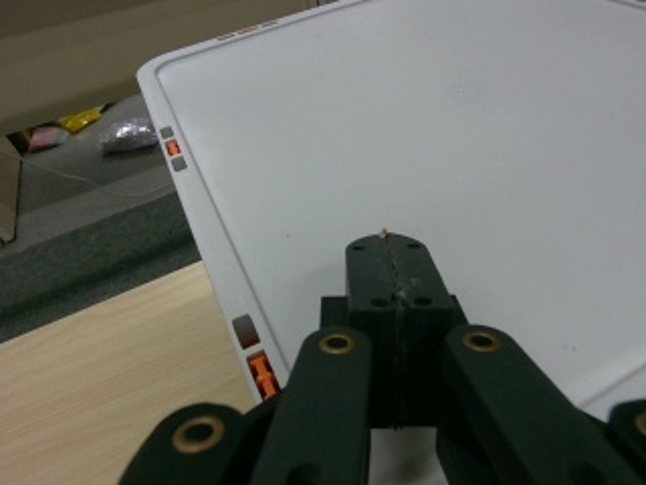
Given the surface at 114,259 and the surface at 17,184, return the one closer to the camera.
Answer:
the surface at 114,259
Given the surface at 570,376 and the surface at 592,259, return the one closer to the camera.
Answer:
the surface at 570,376
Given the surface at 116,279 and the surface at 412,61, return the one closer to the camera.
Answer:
the surface at 412,61
